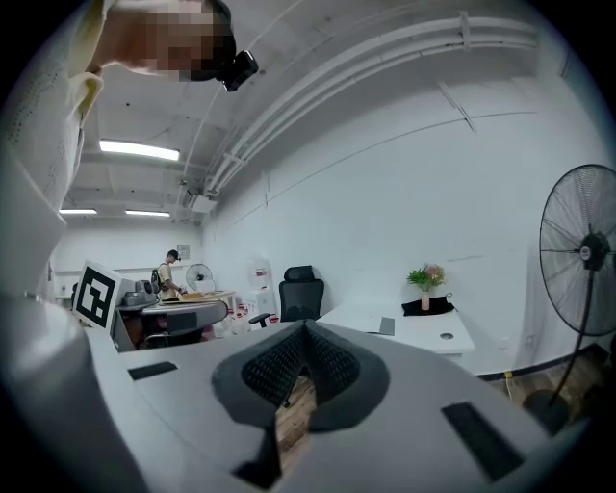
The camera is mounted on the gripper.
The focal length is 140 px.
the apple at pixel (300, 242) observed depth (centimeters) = not found
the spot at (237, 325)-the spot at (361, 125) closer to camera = spot at (361, 125)
